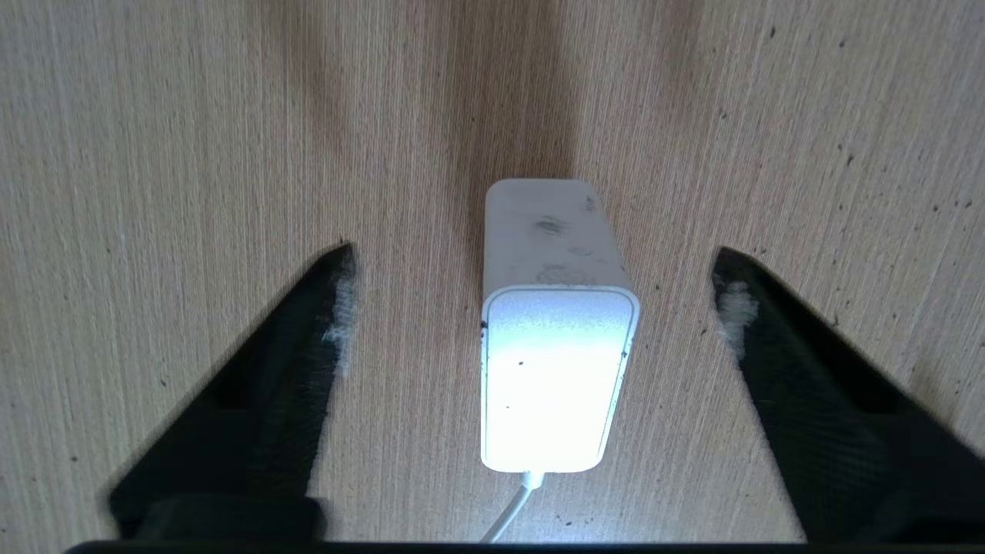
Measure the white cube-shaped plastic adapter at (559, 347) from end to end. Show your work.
Actual size ≈ 7.4 cm
Edge pixels: (557, 472), (564, 180)
Apparent size = √((564 - 557)² + (472 - 180)²) = 292 px
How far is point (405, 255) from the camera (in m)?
0.163
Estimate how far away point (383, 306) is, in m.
0.169
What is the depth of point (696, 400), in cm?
18.1
